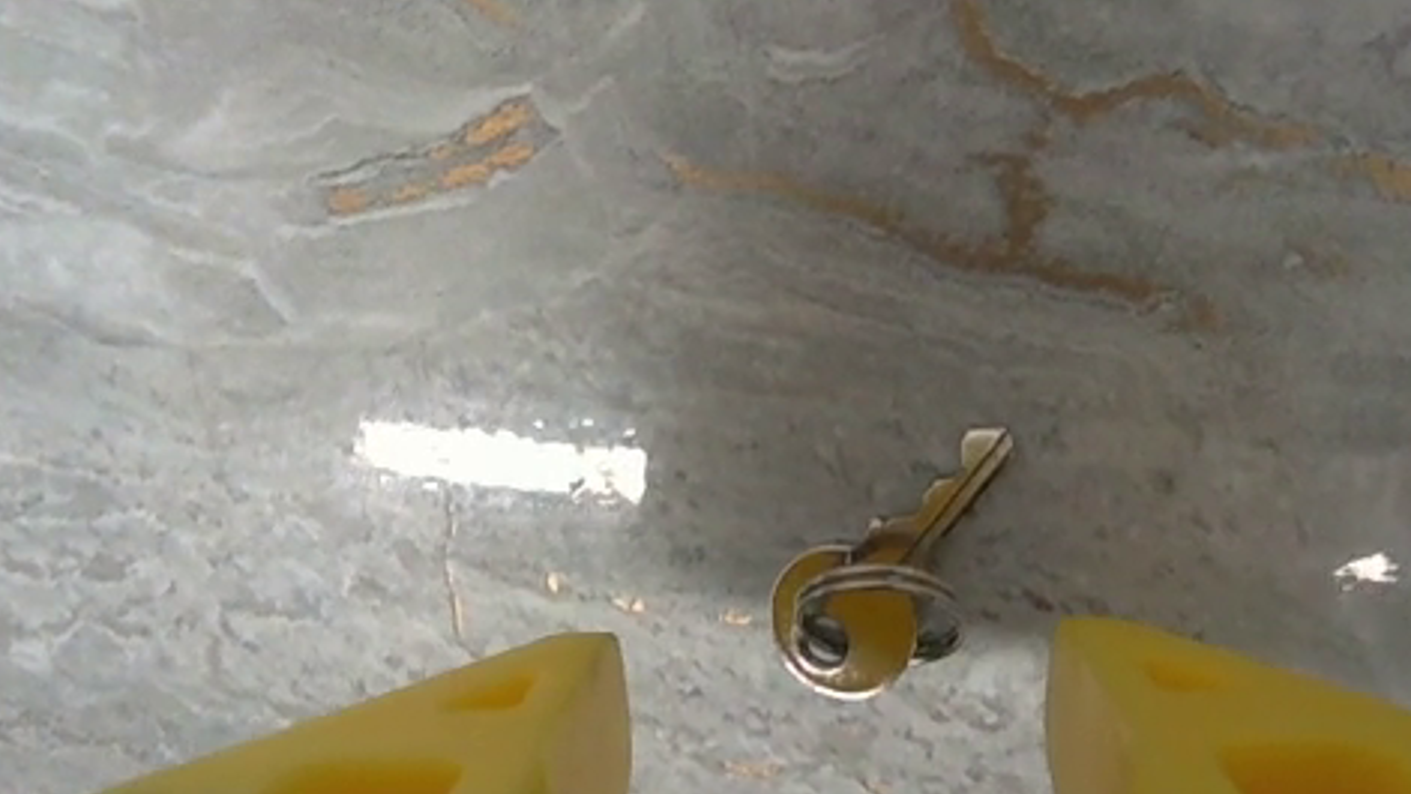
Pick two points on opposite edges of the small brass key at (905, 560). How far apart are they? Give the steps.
Actual size ~ 1.3 cm
Edge pixels: (875, 518), (960, 635)
Size in the image = sqrt((960 - 875)**2 + (635 - 518)**2) = 145 px
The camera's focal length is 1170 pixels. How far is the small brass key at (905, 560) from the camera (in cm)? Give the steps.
Distance = focal length * actual size / size in the image = 1170 * 1.3 / 145 = 10.5 cm
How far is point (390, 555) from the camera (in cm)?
11.8
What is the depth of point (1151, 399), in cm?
10.0
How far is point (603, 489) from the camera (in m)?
0.11
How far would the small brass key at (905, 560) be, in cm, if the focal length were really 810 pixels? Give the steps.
Distance = focal length * actual size / size in the image = 810 * 1.3 / 145 = 7.3 cm
